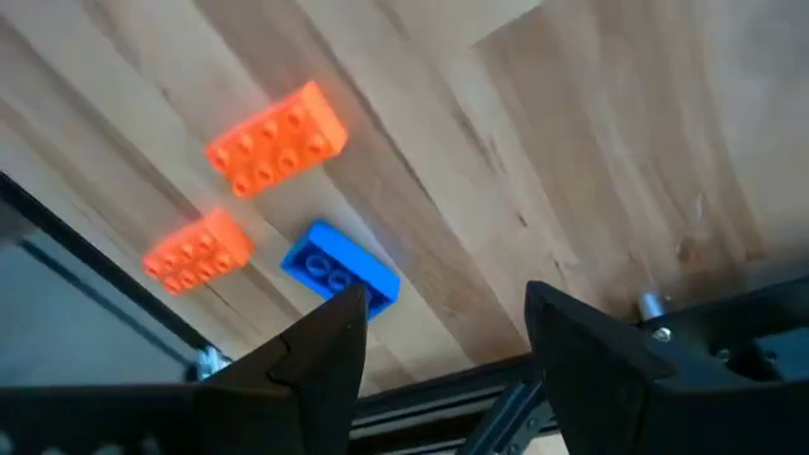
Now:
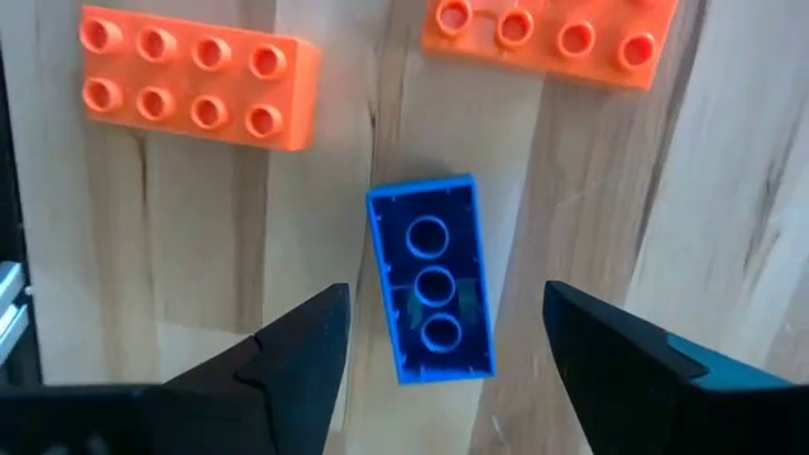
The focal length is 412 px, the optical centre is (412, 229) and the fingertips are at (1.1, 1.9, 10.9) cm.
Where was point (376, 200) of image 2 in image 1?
[286, 265]
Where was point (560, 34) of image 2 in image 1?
[280, 165]
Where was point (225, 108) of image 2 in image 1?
[209, 267]
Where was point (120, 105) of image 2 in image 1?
[180, 287]
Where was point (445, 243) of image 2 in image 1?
[322, 261]
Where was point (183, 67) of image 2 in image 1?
[184, 263]
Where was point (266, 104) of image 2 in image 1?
[219, 257]
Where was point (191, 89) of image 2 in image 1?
[194, 268]
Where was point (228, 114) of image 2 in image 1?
[211, 268]
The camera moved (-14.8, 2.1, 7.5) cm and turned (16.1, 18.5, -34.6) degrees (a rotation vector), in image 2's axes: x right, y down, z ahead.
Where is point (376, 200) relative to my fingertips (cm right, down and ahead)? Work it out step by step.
Same point in image 1: (286, 265)
Lens distortion: small
Without the rotation = (286, 265) rotated by (-16.1, -18.5, 34.6) degrees = (81, 254)
Disparity in x = 81 - 376 = -295 px
Pixels from centre = 81 - 412 = -331 px
Depth = (focal length × move right - pixels from centre × move ahead) / disparity = (412 × (-14.8) - (-331) × 7.5) / (-295) = (-6097.6 - (-2482.5)) / (-295) = -3615.1 / (-295) = 12.3 cm
Right of the camera = (x - centre x) × depth / focal length = (376 - 412) × 12.3 / 412 = -1.1 cm
Down from the camera = (y - centre y) × depth / focal length = (200 - 229) × 12.3 / 412 = -0.9 cm
Offset = (right, down, depth) - fingertips = (-1.1, -0.9, 12.3) - (1.1, 1.9, 10.9) = (-2.2, -2.8, 1.4) cm
Between the fingers? no
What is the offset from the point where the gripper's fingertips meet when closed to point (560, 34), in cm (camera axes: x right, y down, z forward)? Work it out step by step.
Same point in image 1: (280, 165)
Lens distortion: small
Without the rotation = (280, 165) rotated by (-16.1, -18.5, 34.6) degrees = (162, 160)
Disparity in x = 162 - 560 = -398 px
Pixels from centre = 162 - 412 = -250 px
Depth = (focal length × move right - pixels from centre × move ahead) / disparity = (412 × (-14.8) - (-250) × 7.5) / (-398) = (-6097.6 - (-1875)) / (-398) = -4222.6 / (-398) = 10.6 cm
Right of the camera = (x - centre x) × depth / focal length = (560 - 412) × 10.6 / 412 = 3.8 cm
Down from the camera = (y - centre y) × depth / focal length = (34 - 229) × 10.6 / 412 = -5.0 cm
Offset = (right, down, depth) - fingertips = (3.8, -5.0, 10.6) - (1.1, 1.9, 10.9) = (2.7, -6.9, -0.3) cm
Between the fingers? no
